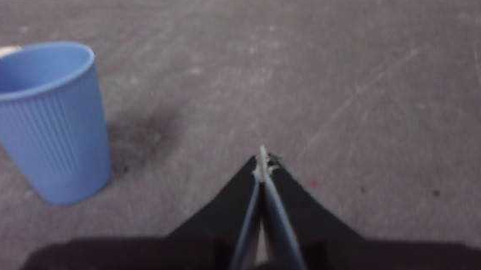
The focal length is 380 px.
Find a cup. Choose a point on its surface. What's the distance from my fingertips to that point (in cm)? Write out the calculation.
Where the fingertips would meet: pixel (262, 165), depth ≈ 13.4 cm
Cup: pixel (43, 109), depth ≈ 24.6 cm
Forward = object depth - fingertip depth = 24.6 - 13.4 = 11.2 cm
Right of the fingertips ≈ -14.0 cm
Down from the fingertips ≈ -1.4 cm
Total distance = √(forward² + right² + down²) = √(11.2² + (-14.0)² + (-1.4)²) = 18.0 cm
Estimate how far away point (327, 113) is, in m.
0.379
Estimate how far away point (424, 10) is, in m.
0.604
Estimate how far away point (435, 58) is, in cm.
46.3
